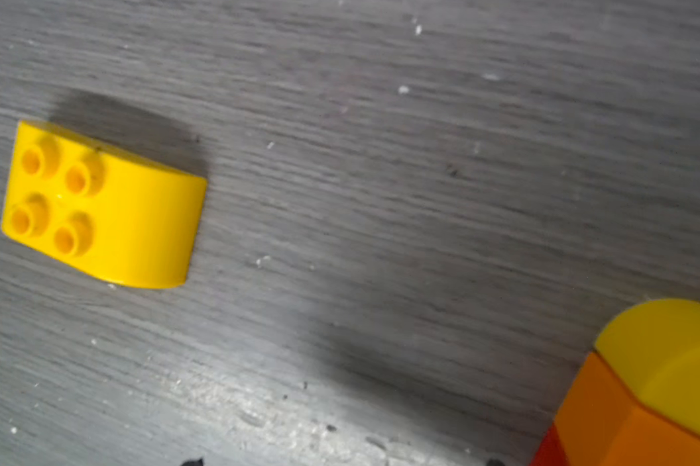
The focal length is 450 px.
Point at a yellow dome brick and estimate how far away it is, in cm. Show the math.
Location: (101, 206)
Edges: (9, 178), (194, 243)
Apparent size = √((194 - 9)² + (243 - 178)²) = 196 px
True size ≈ 5.7 cm
Distance = focal length · true size / apparent size = 450 · 5.7 / 196 = 13.1 cm
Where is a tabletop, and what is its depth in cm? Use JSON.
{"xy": [494, 0], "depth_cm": 10.8}
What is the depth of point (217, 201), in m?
0.132
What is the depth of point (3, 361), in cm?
16.1
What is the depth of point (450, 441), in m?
0.117
